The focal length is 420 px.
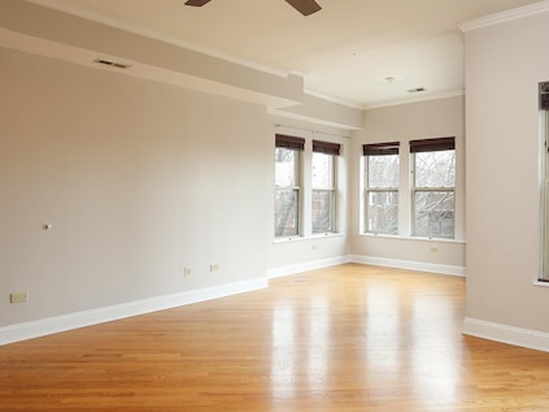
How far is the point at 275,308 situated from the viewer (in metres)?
4.78

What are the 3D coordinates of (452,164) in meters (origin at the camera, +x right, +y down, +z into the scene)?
(2.91, -0.68, 6.63)

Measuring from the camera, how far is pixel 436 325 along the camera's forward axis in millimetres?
4056

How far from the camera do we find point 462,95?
6247mm

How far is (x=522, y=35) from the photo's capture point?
3.38m

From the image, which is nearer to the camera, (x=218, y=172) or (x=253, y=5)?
(x=253, y=5)

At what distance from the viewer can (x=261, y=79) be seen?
5.05m

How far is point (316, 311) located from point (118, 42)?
3.34 m

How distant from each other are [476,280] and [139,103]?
3.83 m

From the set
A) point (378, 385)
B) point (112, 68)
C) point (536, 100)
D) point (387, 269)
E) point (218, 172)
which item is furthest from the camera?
point (387, 269)

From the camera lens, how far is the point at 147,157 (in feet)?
15.3

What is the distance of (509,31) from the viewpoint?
345cm

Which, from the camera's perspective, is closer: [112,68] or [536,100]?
[536,100]

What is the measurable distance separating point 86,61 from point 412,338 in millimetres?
3948

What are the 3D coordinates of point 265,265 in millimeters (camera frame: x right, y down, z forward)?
(-116, 841, 5959)

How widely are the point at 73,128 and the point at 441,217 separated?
18.0ft

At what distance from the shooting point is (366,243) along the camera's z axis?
25.3 feet

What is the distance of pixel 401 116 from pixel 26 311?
19.7ft

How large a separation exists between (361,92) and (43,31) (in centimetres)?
455

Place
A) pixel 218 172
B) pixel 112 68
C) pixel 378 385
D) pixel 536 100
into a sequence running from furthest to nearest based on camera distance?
pixel 218 172 → pixel 112 68 → pixel 536 100 → pixel 378 385

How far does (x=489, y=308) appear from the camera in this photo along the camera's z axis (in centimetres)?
365

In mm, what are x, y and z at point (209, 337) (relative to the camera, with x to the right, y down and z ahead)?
(-580, 1188, 3874)
